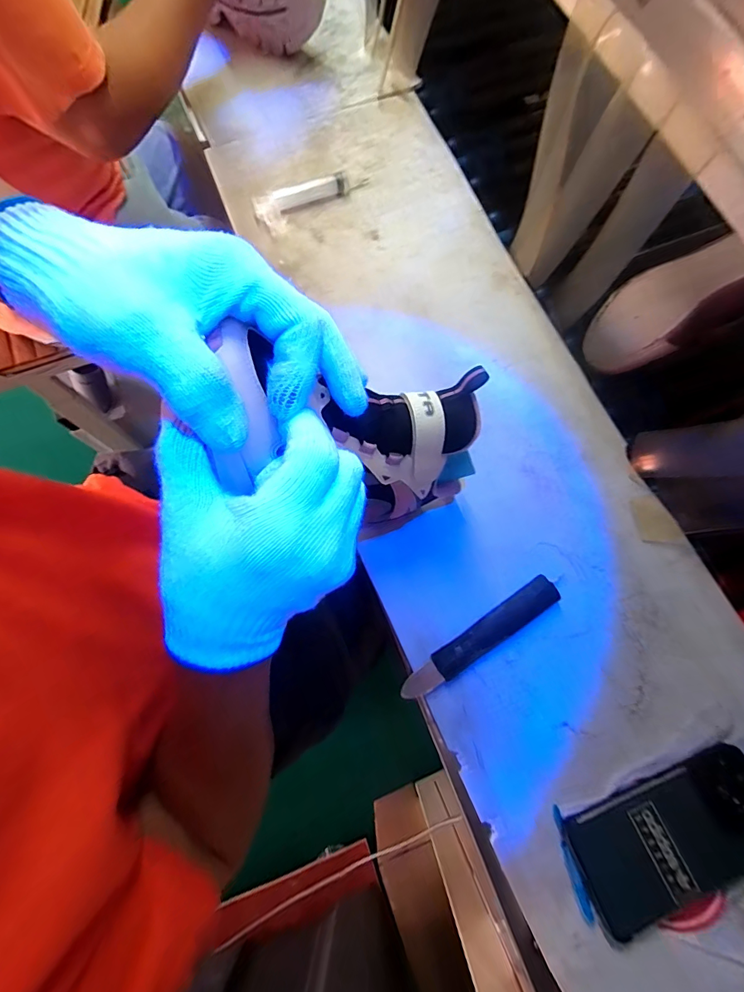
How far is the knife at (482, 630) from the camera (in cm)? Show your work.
Edge pixels: (401, 696), (554, 584)
Physical size parallel to the image plane ≈ 17.3 cm
Apparent size = √((554 − 401)² + (696 − 584)²) = 190 px
Focal length ≈ 430 px
Depth = focal length × physical size / apparent size = 430 × 17.3 / 190 = 39.2 cm
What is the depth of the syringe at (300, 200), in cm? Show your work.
Edge pixels: (257, 220), (346, 175)
Physical size parallel to the image plane ≈ 12.1 cm
Apparent size = √((346 − 257)² + (220 − 175)²) = 100 px
Depth = focal length × physical size / apparent size = 430 × 12.1 / 100 = 52.0 cm
